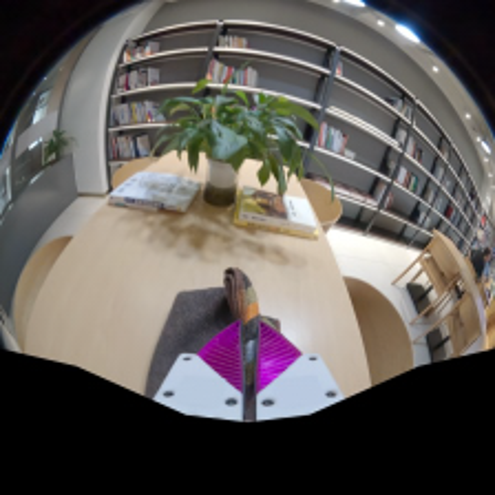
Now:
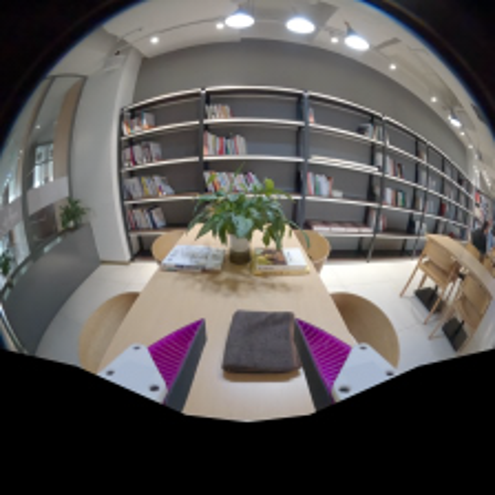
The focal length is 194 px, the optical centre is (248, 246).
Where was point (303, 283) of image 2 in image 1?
[308, 254]
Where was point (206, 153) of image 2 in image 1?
[209, 80]
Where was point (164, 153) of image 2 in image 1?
[162, 79]
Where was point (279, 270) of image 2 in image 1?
[274, 225]
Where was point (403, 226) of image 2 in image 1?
[407, 211]
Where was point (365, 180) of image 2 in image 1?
[382, 150]
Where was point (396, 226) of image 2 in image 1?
[401, 208]
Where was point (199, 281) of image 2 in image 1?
[150, 226]
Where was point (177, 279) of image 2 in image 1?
[122, 219]
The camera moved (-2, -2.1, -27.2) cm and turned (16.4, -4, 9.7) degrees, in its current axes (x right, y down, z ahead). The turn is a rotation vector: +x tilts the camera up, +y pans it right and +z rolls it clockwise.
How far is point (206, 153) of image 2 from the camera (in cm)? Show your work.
In image 1: (209, 80)
Lens distortion: too large to triangulate
Estimated depth ~ 187.9 cm
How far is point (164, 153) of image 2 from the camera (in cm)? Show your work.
In image 1: (162, 79)
Lens distortion: too large to triangulate
Estimated depth ~ 201.4 cm
